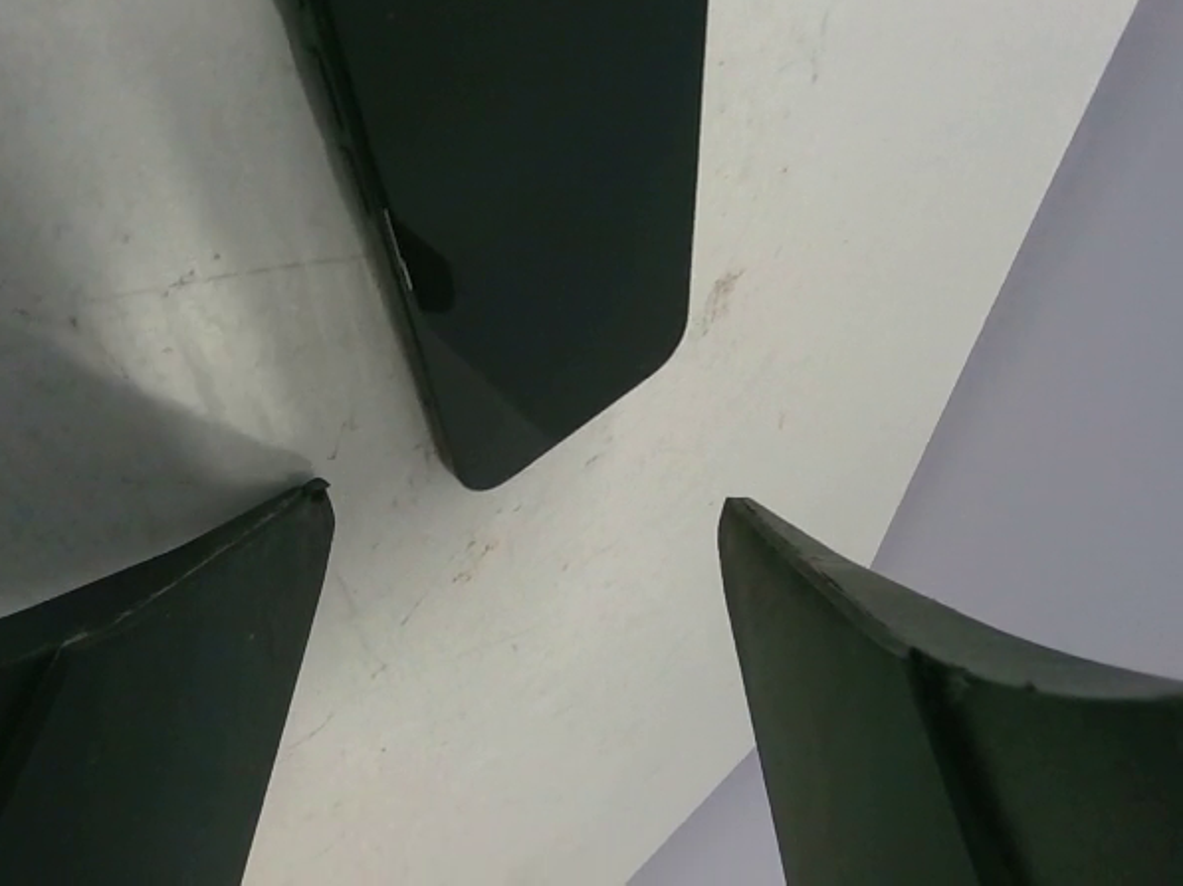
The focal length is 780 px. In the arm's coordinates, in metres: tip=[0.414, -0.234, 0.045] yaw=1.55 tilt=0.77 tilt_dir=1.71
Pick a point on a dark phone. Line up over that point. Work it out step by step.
Dark phone: pixel (520, 173)
Where the gripper would land: (431, 433)
Error right in the picture ≈ 0.026 m
Error up in the picture ≈ 0.050 m
Picture right, in the arm's axes = (cos(yaw), sin(yaw)) = (cos(1.55), sin(1.55)) = (0.021, 1.000)
Picture up, in the arm's axes = (-sin(yaw), cos(yaw)) = (-1.000, 0.021)
Move = error right · picture right + error up · picture up = 0.026 · (0.021, 1.000) + 0.050 · (-1.000, 0.021) = (-0.049, 0.027) m
Target = tip + move = (0.414, -0.234) + (-0.049, 0.027) = (0.365, -0.207) m
Distance to move = √((-0.049)² + 0.027²) = 0.056 m
Lined up before the move (within 0.02 m)? 0.056 ≥ 0.02, so no
